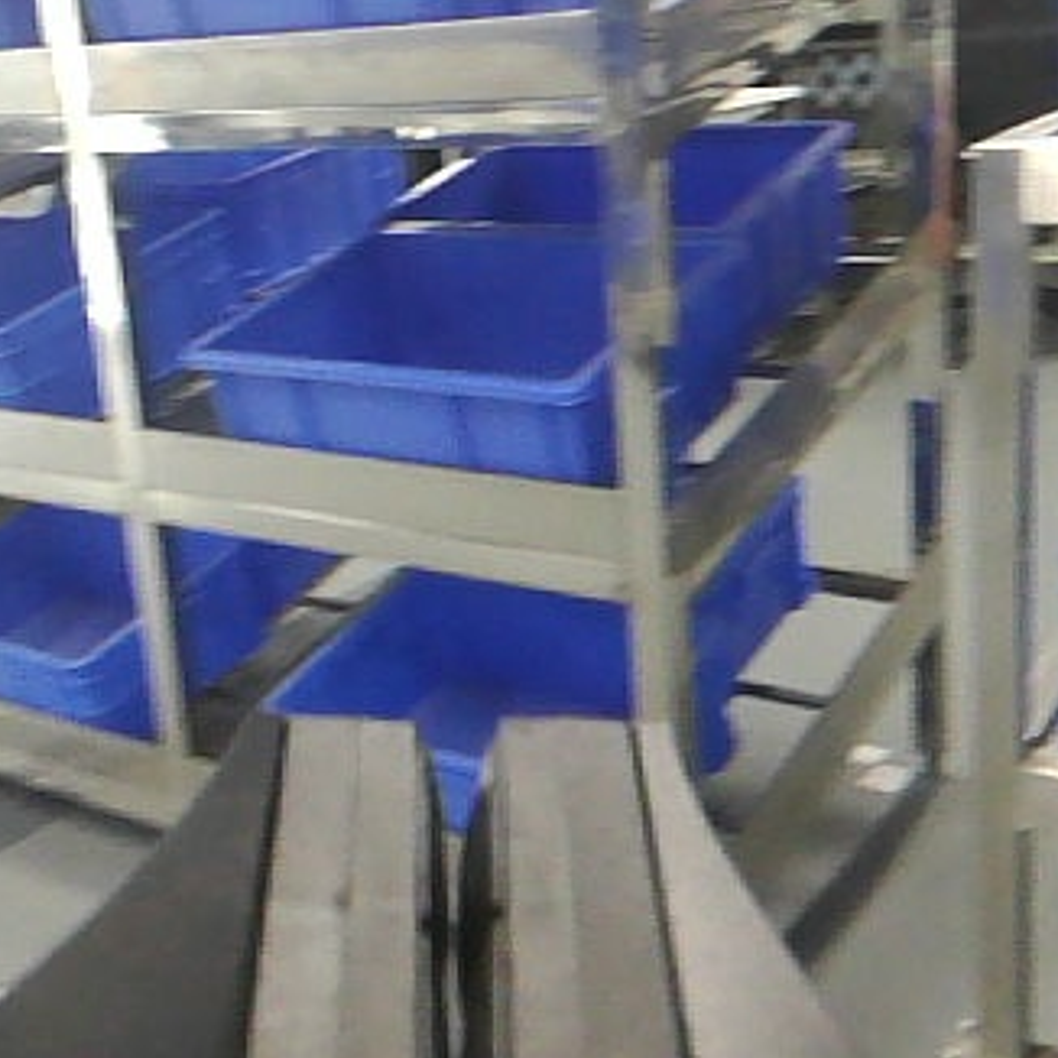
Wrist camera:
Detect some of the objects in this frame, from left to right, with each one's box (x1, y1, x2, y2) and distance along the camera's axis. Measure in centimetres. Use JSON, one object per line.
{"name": "blue plastic bin", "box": [117, 146, 406, 286], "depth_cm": 222.4}
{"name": "blue plastic bin", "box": [185, 230, 753, 484], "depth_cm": 184.4}
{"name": "blue plastic bin", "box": [269, 484, 815, 831], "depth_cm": 193.6}
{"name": "blue plastic bin", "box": [393, 123, 854, 328], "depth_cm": 168.6}

